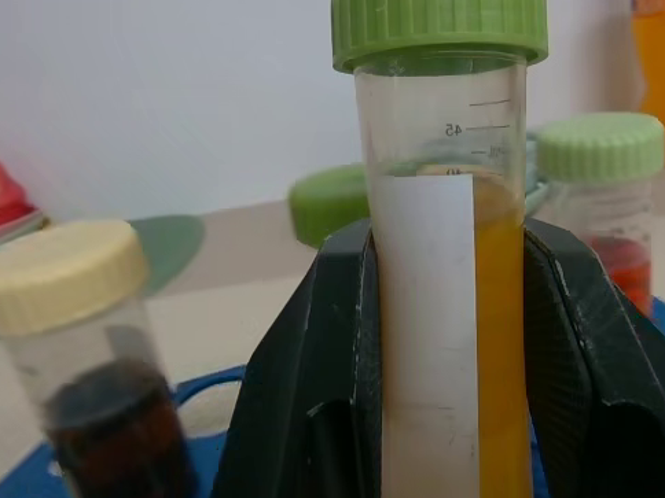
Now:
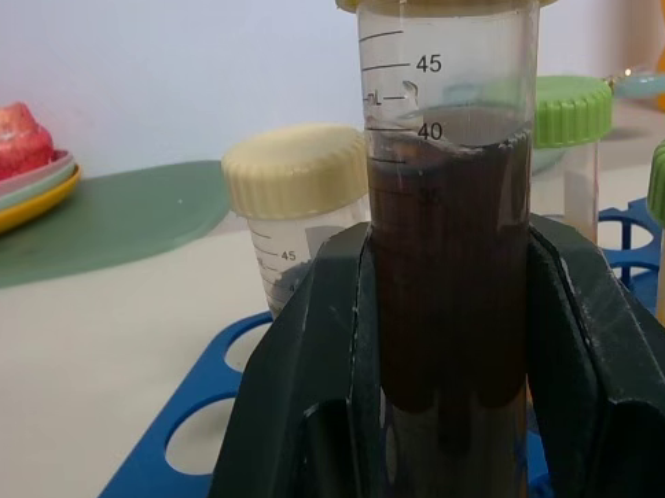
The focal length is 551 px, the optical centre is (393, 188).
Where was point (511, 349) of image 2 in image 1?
on the gripper
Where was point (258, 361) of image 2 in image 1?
on the gripper
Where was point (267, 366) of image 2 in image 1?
on the gripper
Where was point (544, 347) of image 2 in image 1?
on the gripper
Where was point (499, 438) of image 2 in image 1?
on the gripper
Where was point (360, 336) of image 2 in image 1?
on the gripper
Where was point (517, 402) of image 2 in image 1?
on the gripper
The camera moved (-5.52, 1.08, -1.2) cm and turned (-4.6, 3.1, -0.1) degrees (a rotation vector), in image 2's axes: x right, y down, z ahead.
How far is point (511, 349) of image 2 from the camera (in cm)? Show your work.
Same point in image 1: it moves with the camera, so can't triangulate
Depth by eye: about 8.2 cm
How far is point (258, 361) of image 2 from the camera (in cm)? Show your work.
Same point in image 1: it moves with the camera, so can't triangulate
Depth by eye: about 6.4 cm
